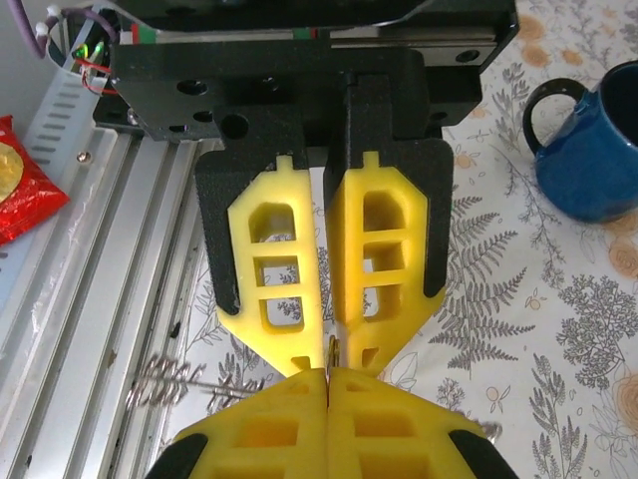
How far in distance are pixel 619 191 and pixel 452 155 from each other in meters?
0.241

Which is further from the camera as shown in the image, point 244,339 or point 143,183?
point 143,183

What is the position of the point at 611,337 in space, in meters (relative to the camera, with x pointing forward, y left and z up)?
(0.272, -0.205, -0.070)

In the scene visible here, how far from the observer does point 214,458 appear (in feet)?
0.187

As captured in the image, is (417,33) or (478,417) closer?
(417,33)

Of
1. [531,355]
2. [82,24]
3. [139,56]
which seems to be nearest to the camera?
[139,56]

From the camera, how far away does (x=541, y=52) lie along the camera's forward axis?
386 millimetres

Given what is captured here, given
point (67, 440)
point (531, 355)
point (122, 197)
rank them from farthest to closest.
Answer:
point (122, 197) → point (531, 355) → point (67, 440)

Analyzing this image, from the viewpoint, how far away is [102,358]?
243 mm

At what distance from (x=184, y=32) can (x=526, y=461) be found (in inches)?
11.15

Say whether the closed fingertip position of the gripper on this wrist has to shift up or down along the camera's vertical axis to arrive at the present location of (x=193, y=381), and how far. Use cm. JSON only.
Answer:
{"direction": "down", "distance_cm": 5.3}

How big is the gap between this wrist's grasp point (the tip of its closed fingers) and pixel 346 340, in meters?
0.013

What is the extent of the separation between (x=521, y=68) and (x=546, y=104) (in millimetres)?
46

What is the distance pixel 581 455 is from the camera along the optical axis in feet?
0.787

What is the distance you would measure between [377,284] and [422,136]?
3.8cm

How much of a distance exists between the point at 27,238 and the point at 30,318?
59mm

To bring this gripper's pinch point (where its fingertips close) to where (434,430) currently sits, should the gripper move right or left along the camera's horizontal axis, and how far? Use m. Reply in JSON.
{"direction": "right", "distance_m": 0.017}

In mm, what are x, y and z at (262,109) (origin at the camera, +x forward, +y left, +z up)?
(91, 14, 31)

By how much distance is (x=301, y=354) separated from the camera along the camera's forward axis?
9.9 cm

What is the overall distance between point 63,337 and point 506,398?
11.33 inches

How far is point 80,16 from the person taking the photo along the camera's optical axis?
1.172 feet

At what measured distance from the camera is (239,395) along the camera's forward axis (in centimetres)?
23.9

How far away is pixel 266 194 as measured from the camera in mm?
90

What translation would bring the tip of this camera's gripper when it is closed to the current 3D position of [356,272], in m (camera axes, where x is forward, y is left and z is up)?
(0.003, -0.007, 0.027)

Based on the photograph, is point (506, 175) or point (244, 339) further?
point (506, 175)

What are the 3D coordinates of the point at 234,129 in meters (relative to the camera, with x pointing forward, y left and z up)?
(0.094, 0.021, 0.027)

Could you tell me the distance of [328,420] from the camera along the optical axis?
0.066 m
